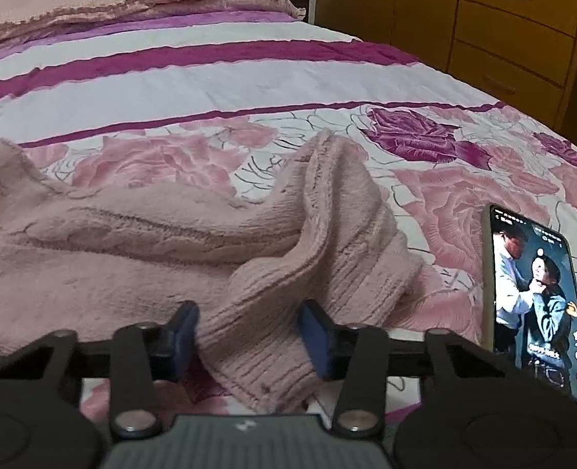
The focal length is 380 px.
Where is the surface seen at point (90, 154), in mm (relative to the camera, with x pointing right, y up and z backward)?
(-144, 58, -248)

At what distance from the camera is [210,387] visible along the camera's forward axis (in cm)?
11.8

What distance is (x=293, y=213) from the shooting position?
0.166 metres

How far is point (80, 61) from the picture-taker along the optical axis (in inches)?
20.57

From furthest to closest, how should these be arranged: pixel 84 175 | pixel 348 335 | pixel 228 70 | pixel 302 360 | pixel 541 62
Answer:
pixel 541 62 > pixel 228 70 > pixel 84 175 > pixel 302 360 > pixel 348 335

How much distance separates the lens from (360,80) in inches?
17.73

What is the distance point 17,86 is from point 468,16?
1388 mm

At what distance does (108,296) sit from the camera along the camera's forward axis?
0.463 feet

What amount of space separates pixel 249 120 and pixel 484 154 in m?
0.211

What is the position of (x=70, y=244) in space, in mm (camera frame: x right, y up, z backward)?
(-100, -5, -155)

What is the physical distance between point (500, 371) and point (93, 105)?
0.394m

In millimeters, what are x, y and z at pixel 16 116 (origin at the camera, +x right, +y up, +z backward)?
(-290, 126, -318)

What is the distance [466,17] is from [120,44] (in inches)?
46.29

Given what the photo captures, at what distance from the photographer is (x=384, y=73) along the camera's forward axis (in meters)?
0.500

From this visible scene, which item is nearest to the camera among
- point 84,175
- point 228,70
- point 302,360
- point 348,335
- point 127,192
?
point 348,335

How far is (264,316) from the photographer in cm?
12.2

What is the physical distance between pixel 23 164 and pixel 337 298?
19.9cm

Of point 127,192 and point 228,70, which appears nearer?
point 127,192

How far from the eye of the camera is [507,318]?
0.527 ft

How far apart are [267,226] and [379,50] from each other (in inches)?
24.40

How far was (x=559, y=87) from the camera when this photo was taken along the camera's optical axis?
0.865m

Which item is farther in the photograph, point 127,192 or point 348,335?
point 127,192
